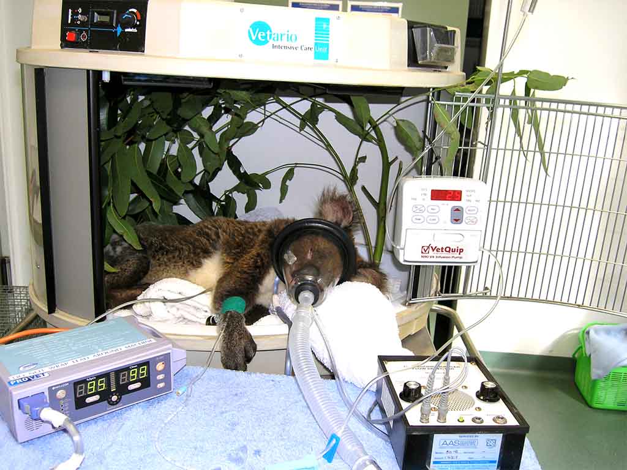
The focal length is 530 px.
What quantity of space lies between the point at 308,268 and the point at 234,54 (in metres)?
0.50

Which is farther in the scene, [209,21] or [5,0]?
[5,0]

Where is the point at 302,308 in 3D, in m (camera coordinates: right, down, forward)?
(-0.02, 0.15, 1.11)

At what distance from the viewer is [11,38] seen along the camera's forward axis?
208cm

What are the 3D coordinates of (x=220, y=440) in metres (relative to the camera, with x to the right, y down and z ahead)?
(-0.15, 0.34, 0.88)

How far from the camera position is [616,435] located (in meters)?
2.12

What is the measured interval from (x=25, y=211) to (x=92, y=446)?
5.56 ft

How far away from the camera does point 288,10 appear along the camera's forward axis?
111 centimetres

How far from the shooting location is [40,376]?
0.85 meters

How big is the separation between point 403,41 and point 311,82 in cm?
23

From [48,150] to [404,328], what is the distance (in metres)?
1.01

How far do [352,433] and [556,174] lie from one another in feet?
6.06

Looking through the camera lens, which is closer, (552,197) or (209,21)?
(209,21)

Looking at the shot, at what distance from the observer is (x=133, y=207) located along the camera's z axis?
165 centimetres

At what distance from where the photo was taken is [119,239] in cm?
163

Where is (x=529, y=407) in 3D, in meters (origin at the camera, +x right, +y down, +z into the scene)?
(0.93, 0.75, 2.29)

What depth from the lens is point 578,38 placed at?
2246 mm

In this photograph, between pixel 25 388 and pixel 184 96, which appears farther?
pixel 184 96

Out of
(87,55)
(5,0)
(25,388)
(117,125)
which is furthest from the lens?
(5,0)

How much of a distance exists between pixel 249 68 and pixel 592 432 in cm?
199

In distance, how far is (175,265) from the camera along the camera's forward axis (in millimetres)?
1650

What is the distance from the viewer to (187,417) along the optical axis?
93 centimetres

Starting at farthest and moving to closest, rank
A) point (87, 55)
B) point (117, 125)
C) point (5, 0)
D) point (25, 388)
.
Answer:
point (5, 0) > point (117, 125) > point (87, 55) > point (25, 388)
